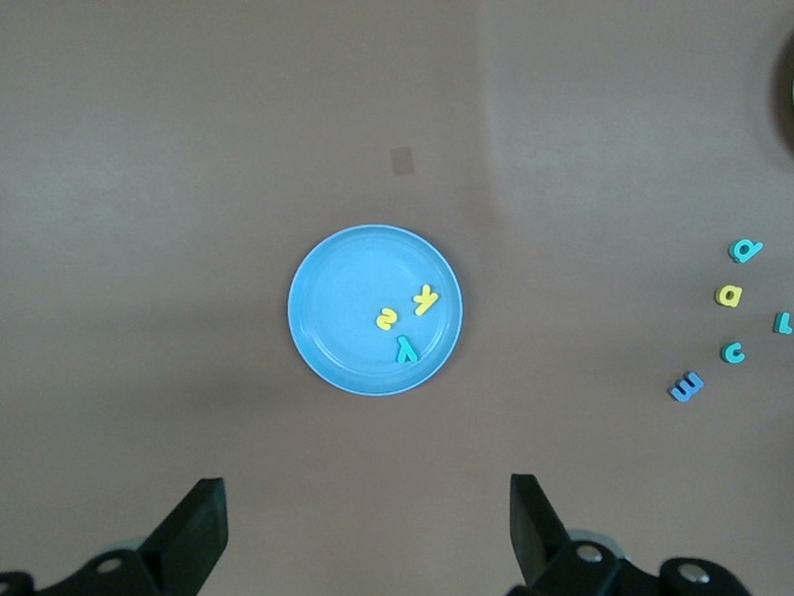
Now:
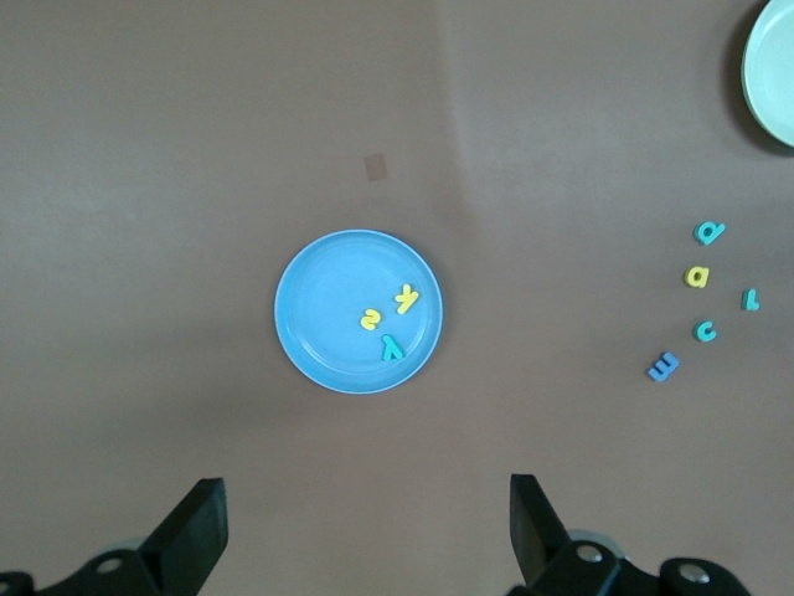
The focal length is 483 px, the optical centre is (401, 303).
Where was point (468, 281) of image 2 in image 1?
[490, 285]
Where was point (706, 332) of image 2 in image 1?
[734, 353]
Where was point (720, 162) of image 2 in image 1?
[762, 177]
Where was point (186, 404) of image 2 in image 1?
[190, 394]
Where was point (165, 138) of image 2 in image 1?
[185, 117]
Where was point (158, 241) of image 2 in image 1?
[171, 224]
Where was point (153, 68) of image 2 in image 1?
[177, 44]
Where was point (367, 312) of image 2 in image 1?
[384, 311]
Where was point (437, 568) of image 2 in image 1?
[438, 578]
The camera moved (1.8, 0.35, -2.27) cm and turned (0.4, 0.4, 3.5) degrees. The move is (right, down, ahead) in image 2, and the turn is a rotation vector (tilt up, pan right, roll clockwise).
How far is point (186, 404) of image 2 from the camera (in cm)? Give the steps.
Match in image 1: (190, 394)
Lens distortion: small
Without the rotation = (190, 394) rotated by (-0.4, -0.4, -3.5) degrees = (192, 411)
Shift in y = 411 - 404 = 7 px, too small to triangulate
Depth: about 60.6 cm
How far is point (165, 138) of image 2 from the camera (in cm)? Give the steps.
Match in image 1: (185, 117)
Lens distortion: small
Without the rotation = (185, 117) rotated by (-0.4, -0.4, -3.5) degrees = (171, 134)
Shift in x = 171 - 165 = 6 px, too small to triangulate
Depth: about 55.6 cm
